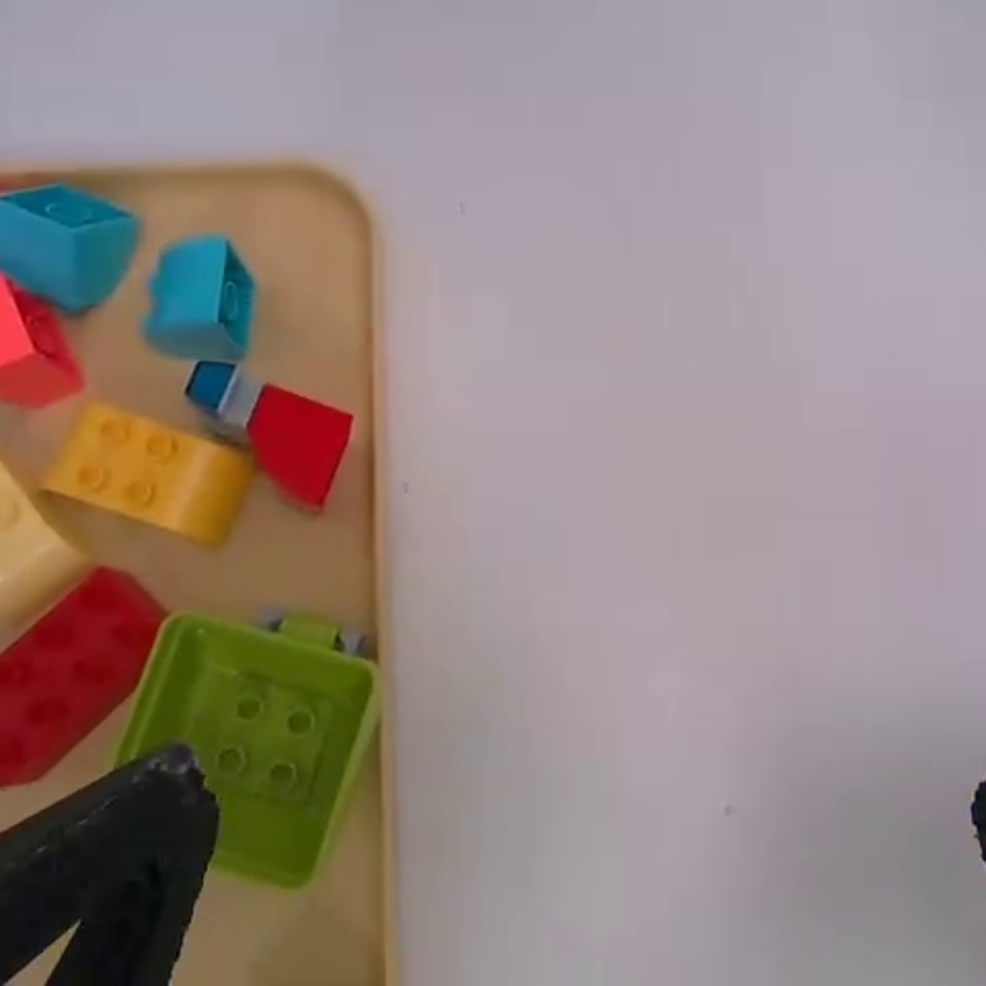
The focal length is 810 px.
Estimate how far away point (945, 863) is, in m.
0.276
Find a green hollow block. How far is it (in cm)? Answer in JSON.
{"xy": [274, 709], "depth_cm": 24.9}
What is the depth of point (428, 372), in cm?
29.9
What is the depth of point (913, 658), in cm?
29.0
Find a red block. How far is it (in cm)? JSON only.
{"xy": [72, 666], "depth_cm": 25.0}
